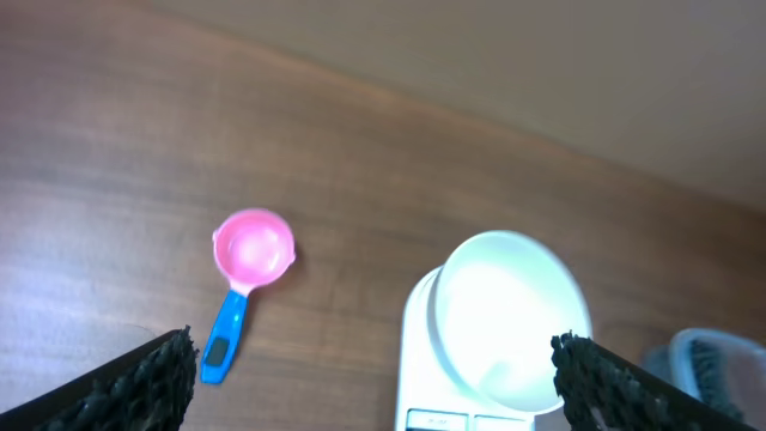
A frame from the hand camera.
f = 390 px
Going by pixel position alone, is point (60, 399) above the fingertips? No.
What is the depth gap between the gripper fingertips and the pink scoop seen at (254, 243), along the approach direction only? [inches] Approximately 10.9 inches.
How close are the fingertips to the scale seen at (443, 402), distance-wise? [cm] Approximately 33.2 centimeters.
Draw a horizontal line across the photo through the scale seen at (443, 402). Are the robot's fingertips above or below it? The robot's fingertips appear above the scale seen at (443, 402) in the photo.
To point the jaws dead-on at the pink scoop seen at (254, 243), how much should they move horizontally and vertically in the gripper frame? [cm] Move the gripper 13.3 centimeters to the left and 12.8 centimeters down.
